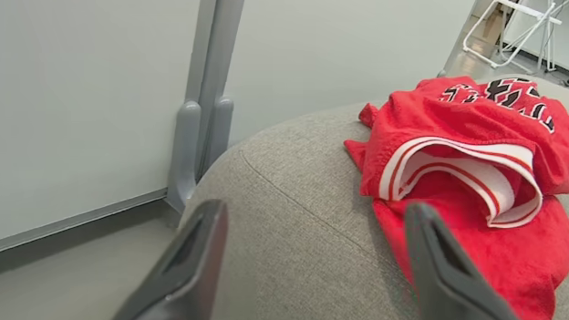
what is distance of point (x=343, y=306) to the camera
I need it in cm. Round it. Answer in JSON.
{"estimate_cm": 33}
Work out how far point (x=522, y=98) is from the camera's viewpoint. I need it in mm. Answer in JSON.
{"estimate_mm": 369}
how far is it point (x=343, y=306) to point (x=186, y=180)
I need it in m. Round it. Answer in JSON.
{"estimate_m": 0.48}
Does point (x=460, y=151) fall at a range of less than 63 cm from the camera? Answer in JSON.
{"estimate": true}
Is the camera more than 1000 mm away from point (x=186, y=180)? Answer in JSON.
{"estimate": false}
